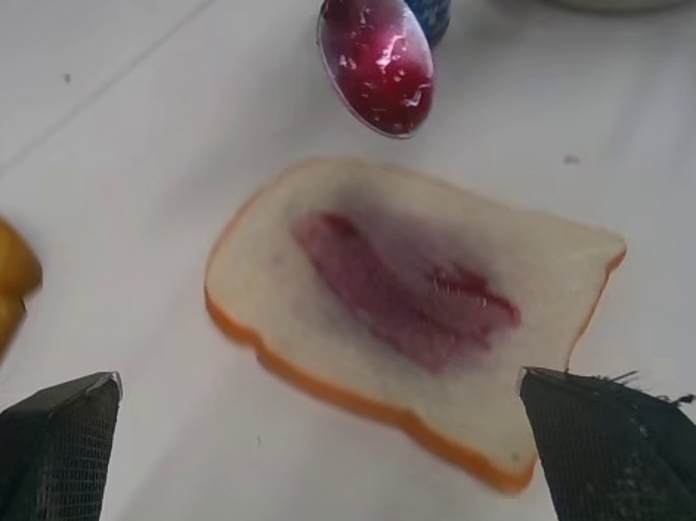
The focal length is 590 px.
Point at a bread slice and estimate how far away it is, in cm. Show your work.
Position in the image: (538, 297)
Endpoints: (228, 224), (566, 365)
Apparent size = √((566 − 228)² + (365 − 224)²) = 366 px
True size ≈ 13.2 cm
Distance from the camera = focal length × true size / apparent size = 590 × 13.2 / 366 = 21.3 cm
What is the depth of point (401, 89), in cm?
14.8
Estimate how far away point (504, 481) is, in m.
0.17
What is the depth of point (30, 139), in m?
0.29
